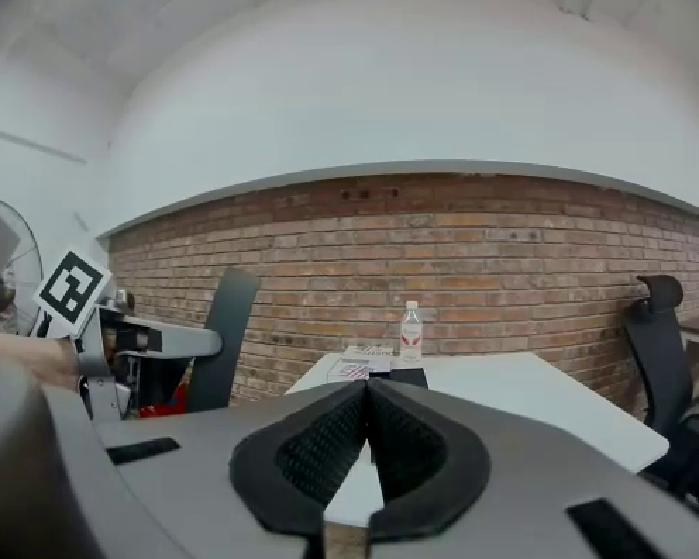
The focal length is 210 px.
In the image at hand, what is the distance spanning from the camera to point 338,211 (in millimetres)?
828

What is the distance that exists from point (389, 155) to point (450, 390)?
745mm

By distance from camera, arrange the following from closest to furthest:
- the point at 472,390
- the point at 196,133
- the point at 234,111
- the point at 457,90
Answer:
1. the point at 472,390
2. the point at 457,90
3. the point at 234,111
4. the point at 196,133

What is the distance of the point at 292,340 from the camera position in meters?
0.881

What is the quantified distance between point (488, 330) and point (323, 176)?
848 millimetres

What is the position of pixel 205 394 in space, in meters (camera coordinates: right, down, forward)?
(-0.150, 0.119, 0.185)

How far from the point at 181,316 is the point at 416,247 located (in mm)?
1312

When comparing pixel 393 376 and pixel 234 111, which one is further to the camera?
pixel 234 111

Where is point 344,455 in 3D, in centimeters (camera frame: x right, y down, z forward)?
(-0.4, 8.2, 8.3)

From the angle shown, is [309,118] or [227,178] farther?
[227,178]

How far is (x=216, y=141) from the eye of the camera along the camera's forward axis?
0.815 meters

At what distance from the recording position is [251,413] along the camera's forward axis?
0.072 metres

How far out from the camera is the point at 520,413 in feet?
1.160

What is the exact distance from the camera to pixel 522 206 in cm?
64.7

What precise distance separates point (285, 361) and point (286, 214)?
0.636 metres

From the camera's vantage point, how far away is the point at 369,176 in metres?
0.795

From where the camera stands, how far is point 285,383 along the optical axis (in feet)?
2.934

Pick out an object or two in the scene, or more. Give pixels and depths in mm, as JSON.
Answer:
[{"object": "handset", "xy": [233, 313], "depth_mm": 234}]
